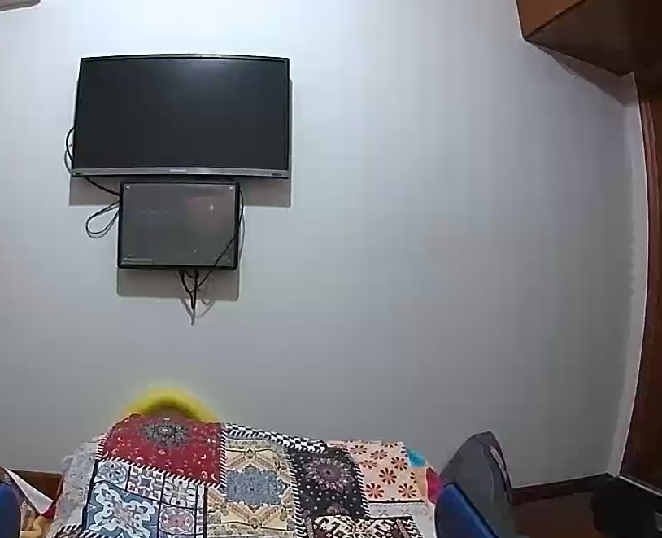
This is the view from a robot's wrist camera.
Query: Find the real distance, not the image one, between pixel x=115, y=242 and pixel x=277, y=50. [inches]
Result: ~35.8 in
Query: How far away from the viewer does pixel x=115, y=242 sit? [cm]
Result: Approximately 158.1 cm.
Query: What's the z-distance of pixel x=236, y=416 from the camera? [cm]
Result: I'd say 169.0 cm.
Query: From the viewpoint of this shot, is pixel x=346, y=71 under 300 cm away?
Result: Yes.
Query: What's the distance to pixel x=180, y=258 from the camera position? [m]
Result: Somewhere near 1.563 m.
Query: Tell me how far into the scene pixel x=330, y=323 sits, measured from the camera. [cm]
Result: It's 176.3 cm away.
